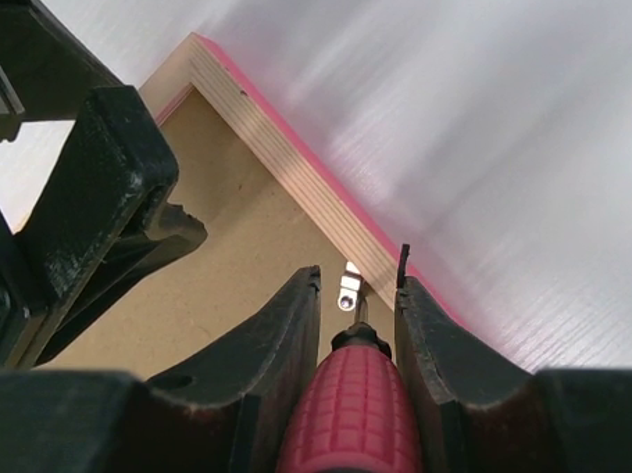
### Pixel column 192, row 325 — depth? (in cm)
24.0 cm

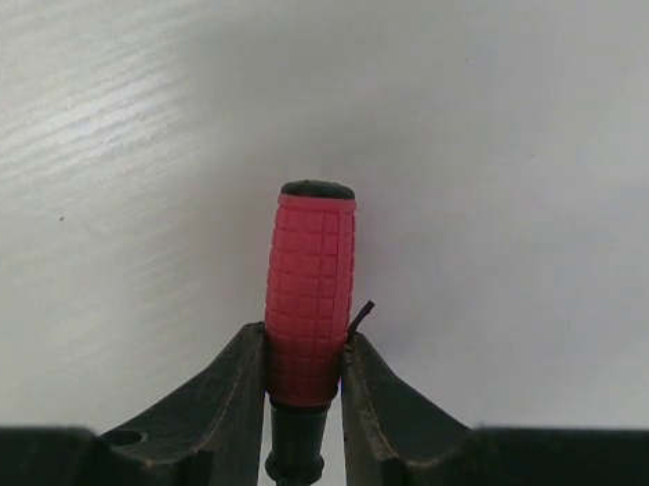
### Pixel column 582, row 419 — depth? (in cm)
18.9 cm

